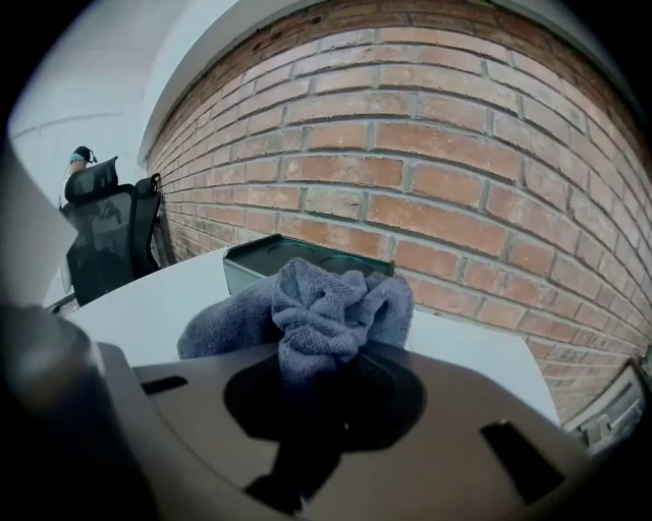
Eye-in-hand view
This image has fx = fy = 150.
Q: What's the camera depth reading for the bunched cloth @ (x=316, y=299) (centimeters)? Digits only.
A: 8.6
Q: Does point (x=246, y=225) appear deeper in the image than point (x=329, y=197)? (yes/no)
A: yes
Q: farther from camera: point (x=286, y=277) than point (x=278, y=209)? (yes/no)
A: no
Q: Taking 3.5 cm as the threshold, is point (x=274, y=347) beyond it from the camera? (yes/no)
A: yes
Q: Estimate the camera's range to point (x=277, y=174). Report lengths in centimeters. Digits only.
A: 29.3
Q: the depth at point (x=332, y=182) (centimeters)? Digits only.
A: 25.2
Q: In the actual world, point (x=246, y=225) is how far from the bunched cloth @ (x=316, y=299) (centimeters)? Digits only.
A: 38.8
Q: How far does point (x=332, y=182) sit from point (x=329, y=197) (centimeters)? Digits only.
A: 2.7
